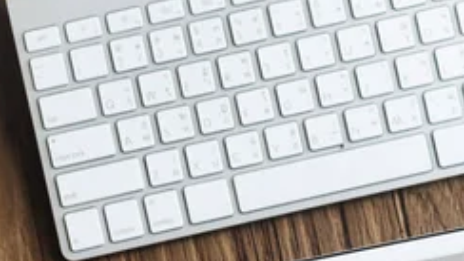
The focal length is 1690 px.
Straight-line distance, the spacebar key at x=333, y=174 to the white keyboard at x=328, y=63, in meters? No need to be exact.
roughly 0.05 meters
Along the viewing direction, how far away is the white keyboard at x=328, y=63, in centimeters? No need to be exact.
roughly 78 centimeters
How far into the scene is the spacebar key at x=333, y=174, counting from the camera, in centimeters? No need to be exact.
roughly 78 centimeters
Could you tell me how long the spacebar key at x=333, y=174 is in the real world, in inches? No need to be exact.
roughly 4 inches
